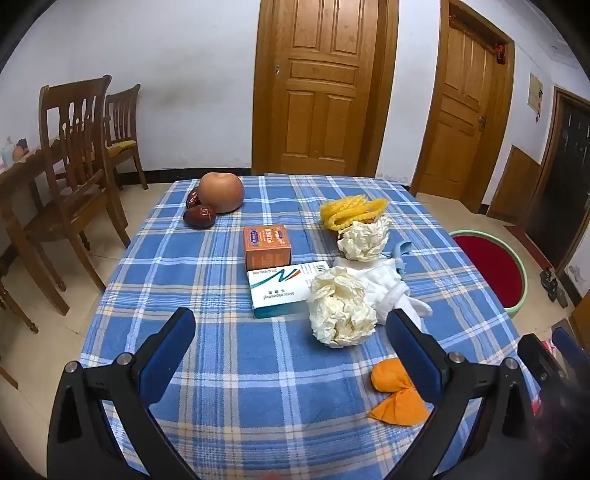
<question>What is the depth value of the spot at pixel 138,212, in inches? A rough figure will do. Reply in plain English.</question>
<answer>The distance between the lens and the spot at pixel 138,212 is 54 in.</answer>
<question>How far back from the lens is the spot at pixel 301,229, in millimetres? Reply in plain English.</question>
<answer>The spot at pixel 301,229 appears at a camera distance of 337 mm.</answer>
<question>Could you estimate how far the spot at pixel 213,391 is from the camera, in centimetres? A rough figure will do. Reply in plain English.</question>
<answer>Relative to the camera, the spot at pixel 213,391 sits at a depth of 15 cm.</answer>
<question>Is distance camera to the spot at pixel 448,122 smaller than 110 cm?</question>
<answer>no</answer>
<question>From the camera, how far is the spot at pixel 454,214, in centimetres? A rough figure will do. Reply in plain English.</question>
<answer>Measured from the camera, the spot at pixel 454,214 is 172 cm away.</answer>
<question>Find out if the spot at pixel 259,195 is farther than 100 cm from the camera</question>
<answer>no</answer>
